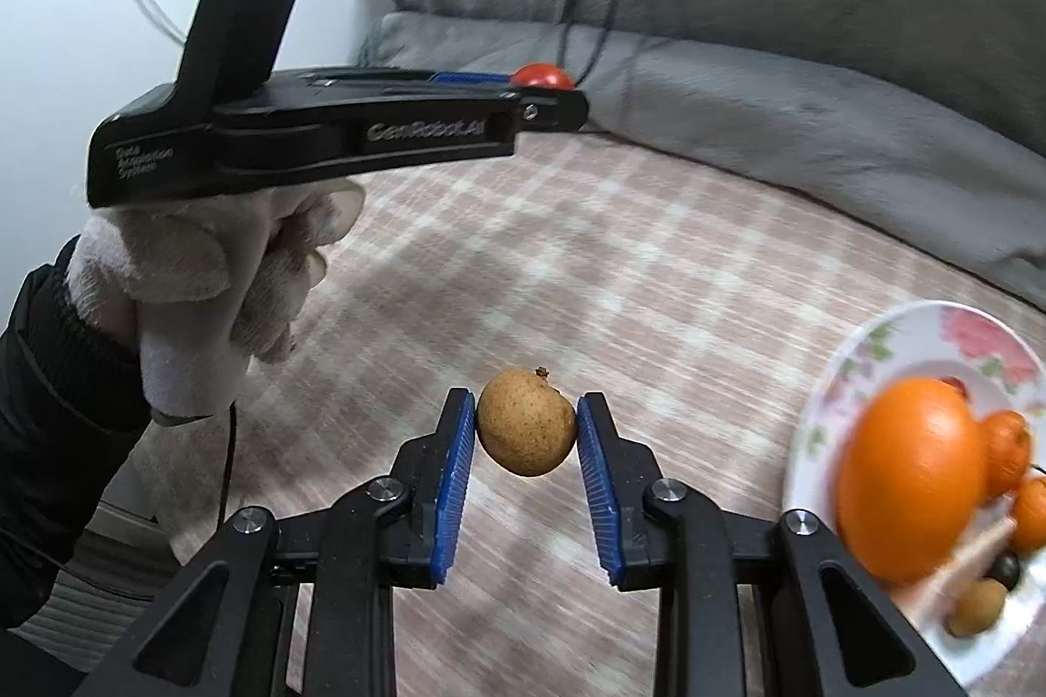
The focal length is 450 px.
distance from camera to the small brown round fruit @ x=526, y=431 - 10.5 centimeters
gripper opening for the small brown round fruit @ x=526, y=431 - 2.4 centimeters
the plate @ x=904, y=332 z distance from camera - 14.6 centimeters
